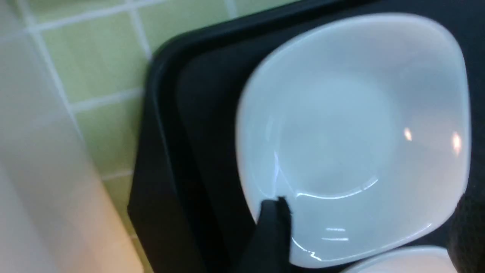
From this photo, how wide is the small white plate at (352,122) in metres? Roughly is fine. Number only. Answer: 0.12
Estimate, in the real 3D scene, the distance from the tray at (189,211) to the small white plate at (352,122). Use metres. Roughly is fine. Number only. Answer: 0.10
